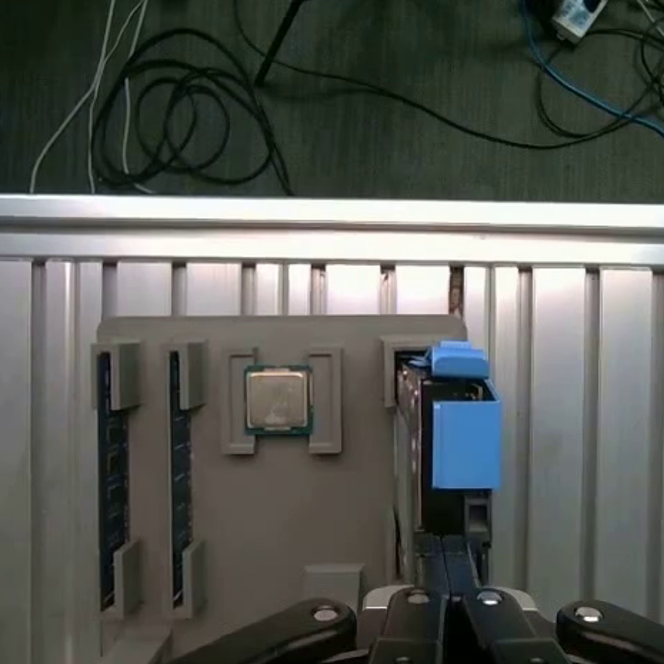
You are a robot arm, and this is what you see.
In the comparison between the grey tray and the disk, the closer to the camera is the disk.
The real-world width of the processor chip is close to 3.6cm.
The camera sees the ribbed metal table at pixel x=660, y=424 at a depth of 33.2cm.
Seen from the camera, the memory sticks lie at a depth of 29.7cm.
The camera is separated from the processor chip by 30.5cm.
